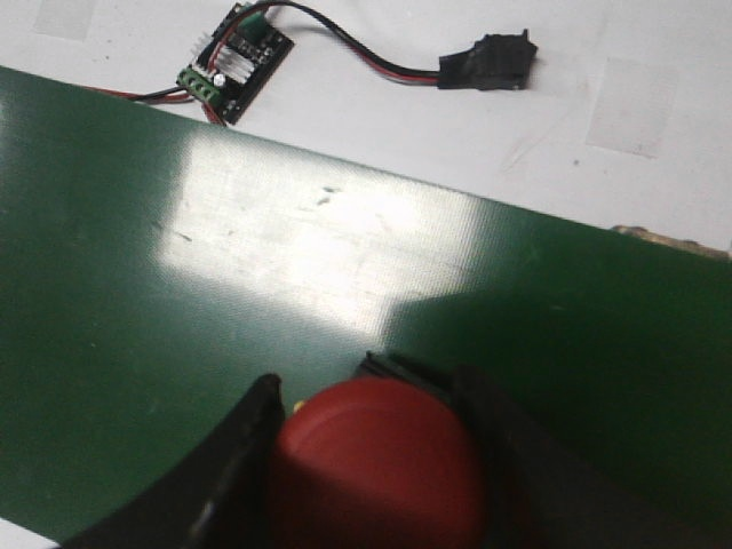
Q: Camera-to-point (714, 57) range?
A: 24.5 centimeters
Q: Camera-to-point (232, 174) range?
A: 19.1 centimeters
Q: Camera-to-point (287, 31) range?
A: 27.3 centimeters
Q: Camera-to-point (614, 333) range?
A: 16.8 centimeters
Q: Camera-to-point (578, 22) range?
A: 25.5 centimeters
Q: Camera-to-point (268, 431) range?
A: 9.4 centimeters
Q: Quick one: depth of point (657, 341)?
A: 16.6 centimeters
